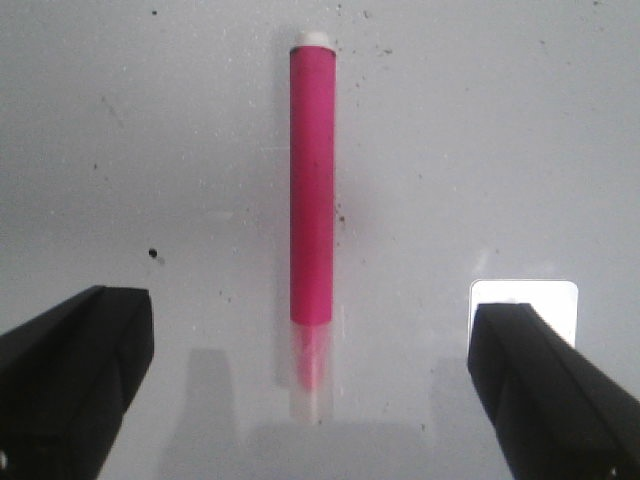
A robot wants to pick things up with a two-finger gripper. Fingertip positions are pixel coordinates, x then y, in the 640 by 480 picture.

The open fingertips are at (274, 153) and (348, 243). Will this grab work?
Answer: No

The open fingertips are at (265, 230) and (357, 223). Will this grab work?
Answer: Yes

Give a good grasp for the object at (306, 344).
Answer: [[259, 210], [363, 210]]

